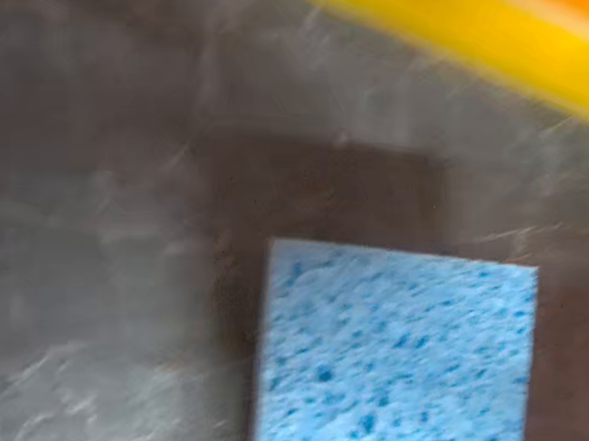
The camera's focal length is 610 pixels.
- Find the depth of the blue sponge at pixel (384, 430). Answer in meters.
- 0.156 m.
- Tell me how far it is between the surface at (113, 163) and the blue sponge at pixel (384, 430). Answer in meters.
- 0.097 m.
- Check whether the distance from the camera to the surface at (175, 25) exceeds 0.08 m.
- Yes.
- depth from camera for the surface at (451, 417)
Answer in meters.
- 0.160 m.
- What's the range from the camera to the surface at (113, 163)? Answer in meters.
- 0.175 m.
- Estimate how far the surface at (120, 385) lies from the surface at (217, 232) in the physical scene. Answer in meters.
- 0.046 m.
